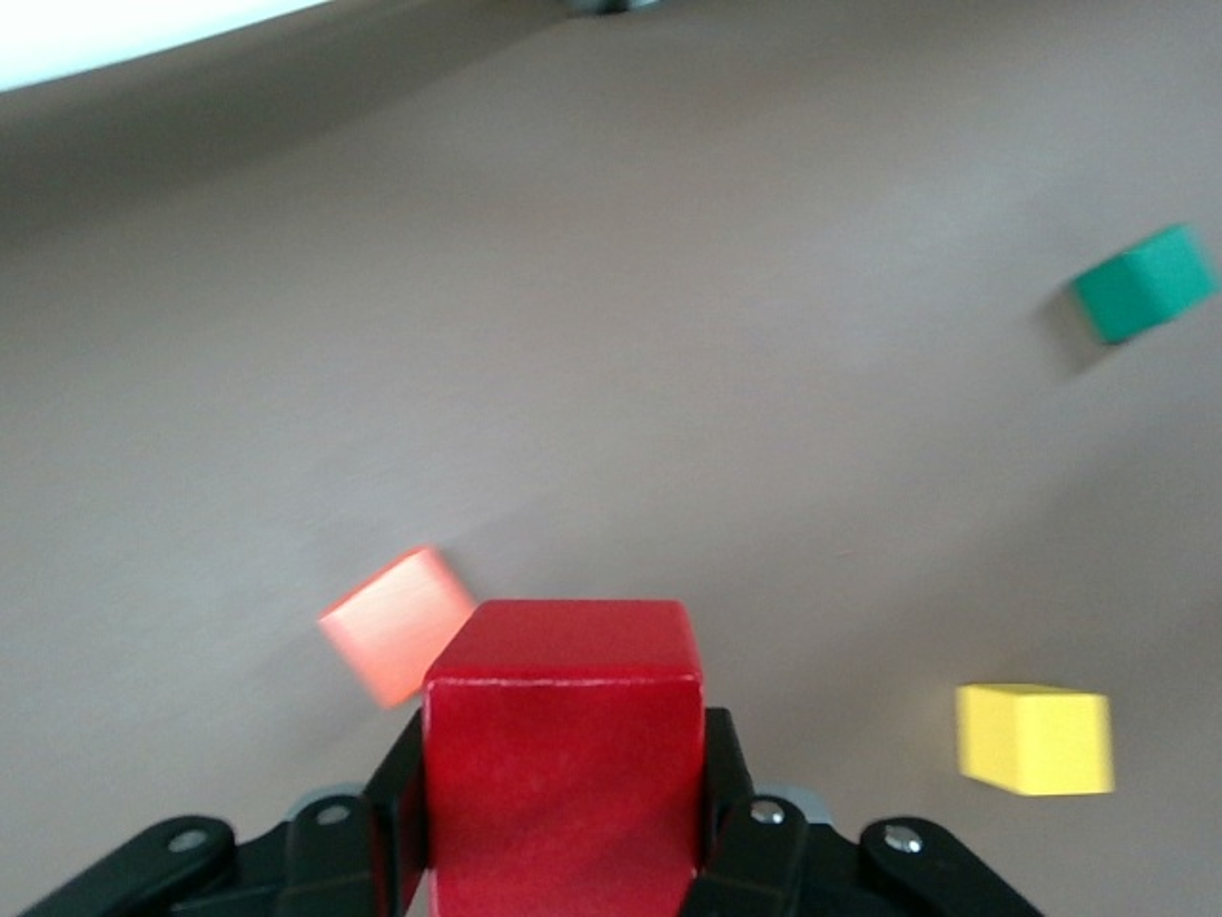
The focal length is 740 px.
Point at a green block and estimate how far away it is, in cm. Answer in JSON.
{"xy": [1156, 277], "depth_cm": 44.8}
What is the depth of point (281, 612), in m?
0.345
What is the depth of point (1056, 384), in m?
0.478
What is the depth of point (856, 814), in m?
0.396
